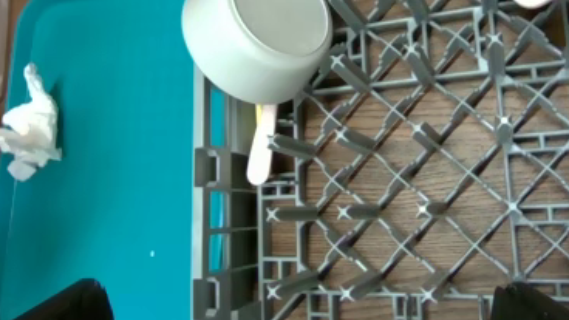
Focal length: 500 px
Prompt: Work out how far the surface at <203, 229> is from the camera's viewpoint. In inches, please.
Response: approx. 14.6 inches

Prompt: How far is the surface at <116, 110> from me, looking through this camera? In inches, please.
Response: approx. 21.4 inches

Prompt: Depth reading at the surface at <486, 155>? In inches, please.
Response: approx. 14.8 inches

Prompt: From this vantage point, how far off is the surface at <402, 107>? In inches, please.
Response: approx. 15.9 inches

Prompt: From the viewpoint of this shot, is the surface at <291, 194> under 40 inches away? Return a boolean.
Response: true

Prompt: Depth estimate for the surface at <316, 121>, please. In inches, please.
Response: approx. 17.4 inches

